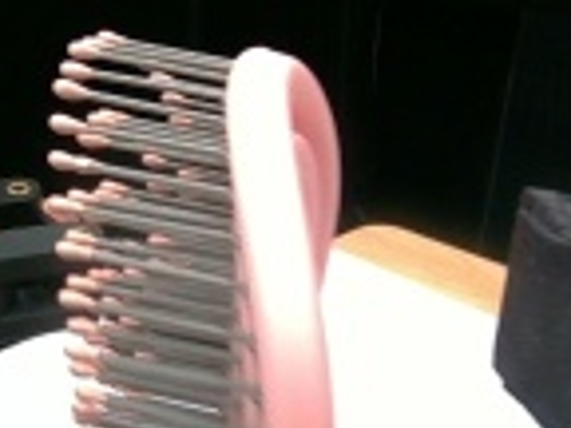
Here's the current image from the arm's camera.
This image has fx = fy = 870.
> Guess how far the spot at (394, 315) is from the lens. Measure in cm. Just the number.
54.5
> Estimate how far from the lens the spot at (529, 112) is. Measure in cm. Just the number.
151.8
> Tell me how far into the scene the spot at (366, 414) sits, measured from the camera. Measure in cm. Just the number.
45.2
> Depth comparison between the spot at (160, 5) and the spot at (418, 394): which is farther?
spot at (160, 5)
> Find the distance between the spot at (307, 378) and the camera. Measure in cm. Just the number.
8.3
> camera to the spot at (350, 65) distance pls
Measure in cm. Just the number.
156.5
